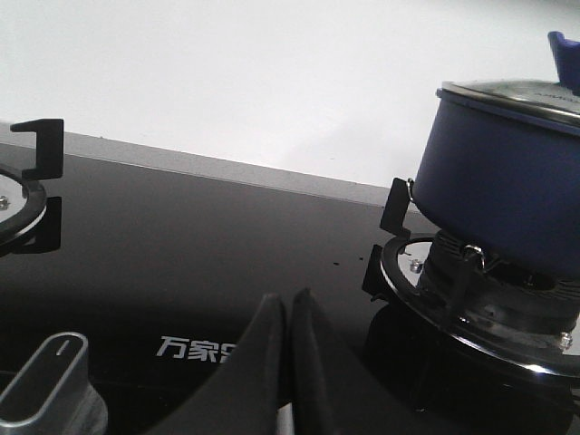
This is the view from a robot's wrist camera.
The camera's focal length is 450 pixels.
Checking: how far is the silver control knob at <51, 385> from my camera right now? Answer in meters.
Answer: Maybe 0.157 meters.
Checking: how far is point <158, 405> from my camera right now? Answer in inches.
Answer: Roughly 7.9 inches from the viewpoint.
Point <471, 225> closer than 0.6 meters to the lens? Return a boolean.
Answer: True
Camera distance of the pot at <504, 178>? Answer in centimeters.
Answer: Depth: 26.8 centimeters.
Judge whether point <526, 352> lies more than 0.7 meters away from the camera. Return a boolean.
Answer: False
